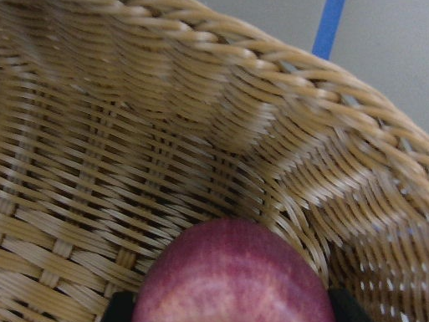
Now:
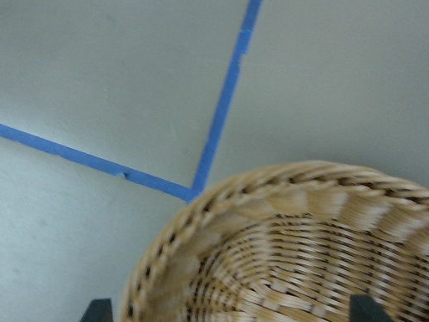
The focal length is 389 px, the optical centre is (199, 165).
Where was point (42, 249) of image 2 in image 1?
out of view
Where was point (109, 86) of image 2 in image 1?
out of view
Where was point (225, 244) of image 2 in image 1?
out of view
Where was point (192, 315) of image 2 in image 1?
out of view
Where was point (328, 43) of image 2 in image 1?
out of view
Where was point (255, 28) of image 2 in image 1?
out of view
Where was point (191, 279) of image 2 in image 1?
out of view
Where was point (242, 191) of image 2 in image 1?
out of view
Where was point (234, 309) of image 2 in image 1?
out of view
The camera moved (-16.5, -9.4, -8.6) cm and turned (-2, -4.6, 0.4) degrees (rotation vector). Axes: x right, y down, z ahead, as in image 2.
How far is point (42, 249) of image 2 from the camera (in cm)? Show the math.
Match in image 1: out of view, so can't triangulate
Depth by eye ~ 32.1 cm
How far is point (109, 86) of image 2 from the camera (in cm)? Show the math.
Match in image 1: out of view, so can't triangulate
Depth by eye ~ 31.8 cm
